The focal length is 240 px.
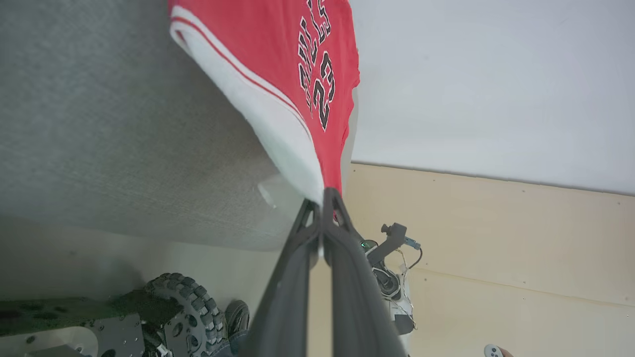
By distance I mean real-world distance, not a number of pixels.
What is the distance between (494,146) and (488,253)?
483mm

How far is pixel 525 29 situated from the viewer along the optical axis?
2.055 feet

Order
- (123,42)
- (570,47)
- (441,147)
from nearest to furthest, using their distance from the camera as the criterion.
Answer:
(123,42)
(570,47)
(441,147)

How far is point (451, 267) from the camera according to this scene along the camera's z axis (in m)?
1.01

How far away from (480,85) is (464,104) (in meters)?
0.10

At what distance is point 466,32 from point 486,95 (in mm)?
286

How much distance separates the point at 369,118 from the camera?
42.33 inches

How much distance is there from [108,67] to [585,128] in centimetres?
138.7

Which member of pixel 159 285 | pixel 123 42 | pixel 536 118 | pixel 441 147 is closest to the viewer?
pixel 123 42

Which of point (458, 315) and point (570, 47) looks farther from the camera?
point (458, 315)

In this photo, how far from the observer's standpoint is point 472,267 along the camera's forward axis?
100.9 cm

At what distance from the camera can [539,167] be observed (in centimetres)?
113.0

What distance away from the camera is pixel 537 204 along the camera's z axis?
3.371 feet

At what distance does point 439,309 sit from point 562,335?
0.46m

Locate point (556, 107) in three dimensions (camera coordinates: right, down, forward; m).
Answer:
(0.862, -0.296, 0.826)

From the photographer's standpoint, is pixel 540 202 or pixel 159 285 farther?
pixel 540 202

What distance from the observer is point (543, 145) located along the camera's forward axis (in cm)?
100.3

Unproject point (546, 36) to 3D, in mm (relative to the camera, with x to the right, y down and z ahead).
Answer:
(636, -426, 628)

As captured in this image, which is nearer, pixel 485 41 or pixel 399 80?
pixel 485 41

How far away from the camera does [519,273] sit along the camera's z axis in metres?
0.97

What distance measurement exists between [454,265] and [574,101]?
73.9 centimetres

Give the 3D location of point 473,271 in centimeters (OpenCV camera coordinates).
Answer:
(66.1, 34.9, 100.4)

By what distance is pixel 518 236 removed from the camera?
1003 mm
